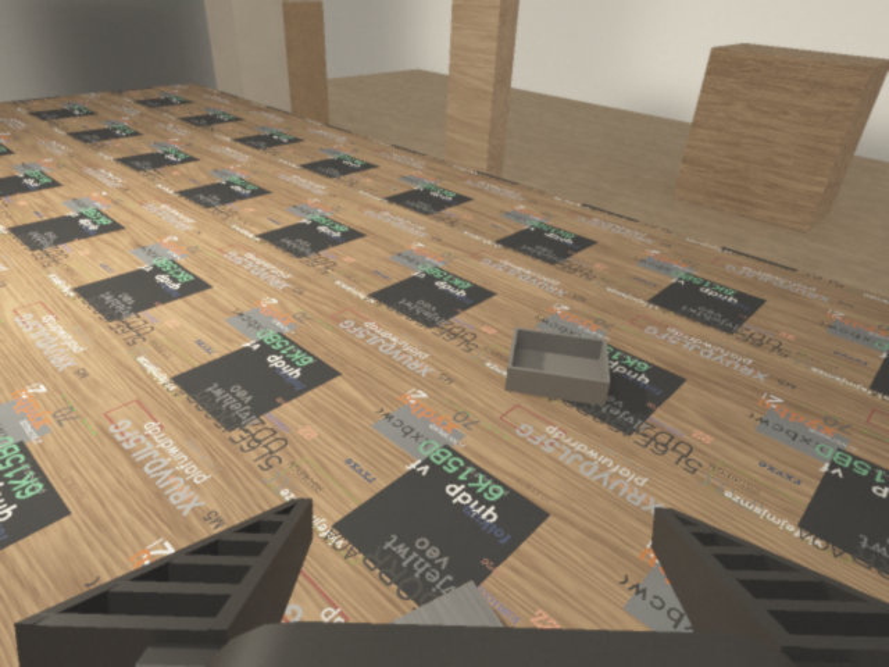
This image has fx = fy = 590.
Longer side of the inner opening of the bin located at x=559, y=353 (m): 0.071 metres
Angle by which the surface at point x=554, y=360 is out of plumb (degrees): 88 degrees
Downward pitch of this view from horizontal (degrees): 32 degrees
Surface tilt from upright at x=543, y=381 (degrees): 1 degree
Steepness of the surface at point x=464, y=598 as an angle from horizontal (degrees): 0 degrees
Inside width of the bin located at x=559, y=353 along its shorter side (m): 0.055 metres
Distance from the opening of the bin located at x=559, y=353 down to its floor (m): 0.019 metres
